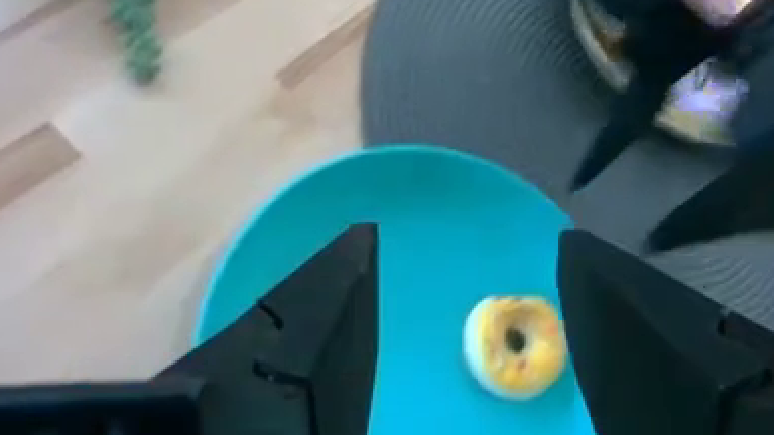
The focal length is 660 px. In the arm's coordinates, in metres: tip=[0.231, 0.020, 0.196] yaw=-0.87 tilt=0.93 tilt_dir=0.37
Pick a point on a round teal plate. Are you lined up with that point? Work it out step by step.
Round teal plate: pixel (468, 224)
Where the gripper would land if lowered vertically: (253, 405)
Gap right in the picture: about 0.093 m
Gap up in the picture: about 0.087 m
Picture right, in the arm's axes = (cos(yaw), sin(yaw)) = (cos(-0.87), sin(-0.87)) = (0.645, -0.764)
Picture up, in the arm's axes = (-sin(yaw), cos(yaw)) = (0.764, 0.645)
Move = gap right * picture right + gap up * picture up = 0.093 * (0.645, -0.764) + 0.087 * (0.764, 0.645) = (0.126, -0.015) m
New position = tip + move = (0.231, 0.020) + (0.126, -0.015) = (0.357, 0.005) m
Distance to move = sqrt(0.126^2 + (-0.015)^2) = 0.127 m
Lined up (within 0.02 m)? 0.127 >= 0.02, so no
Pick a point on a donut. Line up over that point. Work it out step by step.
Donut: pixel (514, 337)
Where the gripper would land if lowered vertically: (253, 405)
Gap right in the picture: about 0.109 m
Gap up in the picture: about 0.031 m
Picture right, in the arm's axes = (cos(yaw), sin(yaw)) = (cos(-0.87), sin(-0.87)) = (0.645, -0.764)
Picture up, in the arm's axes = (-sin(yaw), cos(yaw)) = (0.764, 0.645)
Move = gap right * picture right + gap up * picture up = 0.109 * (0.645, -0.764) + 0.031 * (0.764, 0.645) = (0.094, -0.063) m
New position = tip + move = (0.231, 0.020) + (0.094, -0.063) = (0.325, -0.043) m
Distance to move = sqrt(0.094^2 + (-0.063)^2) = 0.113 m
Lined up before moving (within 0.02 m)? 0.113 >= 0.02, so no
